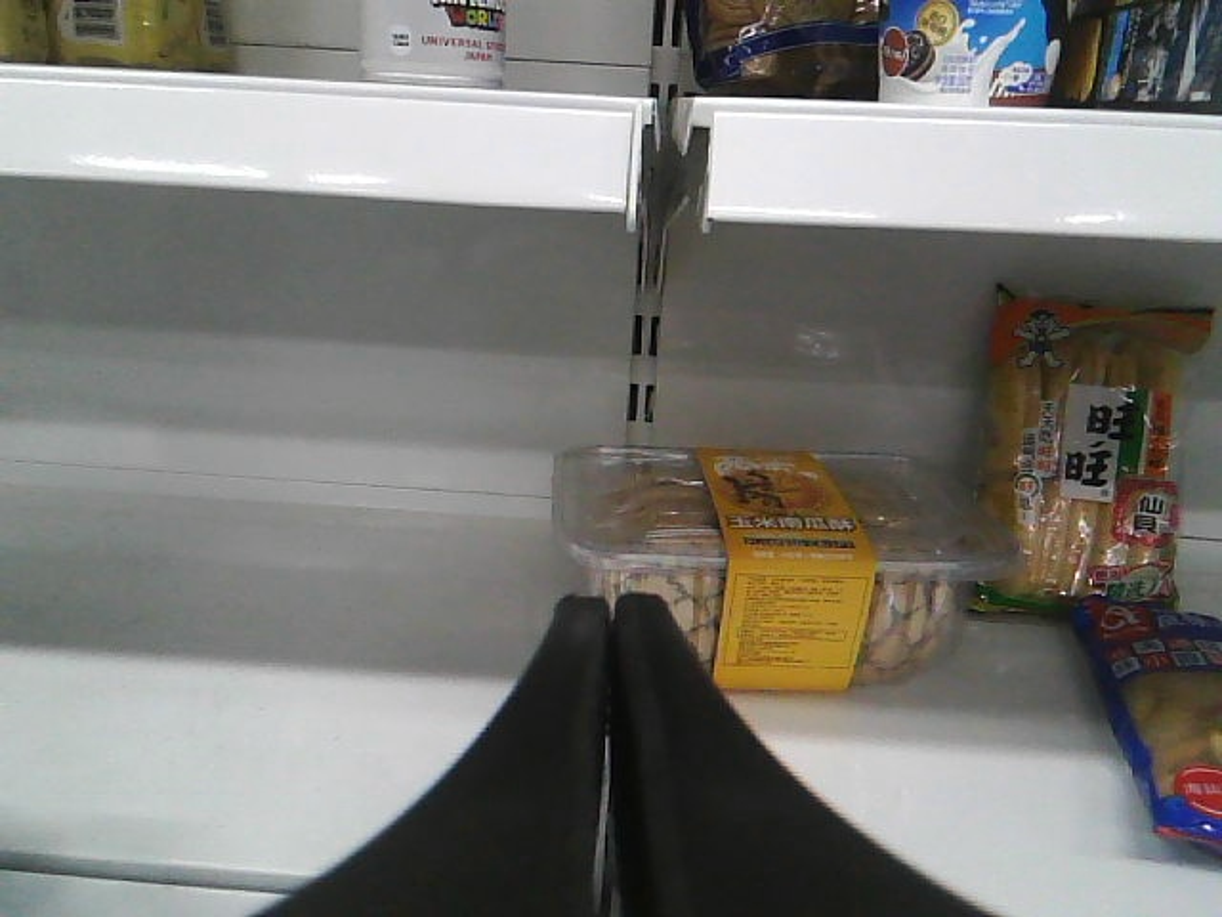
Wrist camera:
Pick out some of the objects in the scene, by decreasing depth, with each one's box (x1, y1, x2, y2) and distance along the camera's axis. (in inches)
yellow food package: [980, 296, 1212, 609], 22.7 in
clear plastic food container: [554, 447, 1018, 684], 19.6 in
blue snack bag: [1073, 596, 1222, 854], 18.9 in
blue snack bag: [684, 0, 878, 101], 18.6 in
white canister: [361, 0, 506, 88], 12.6 in

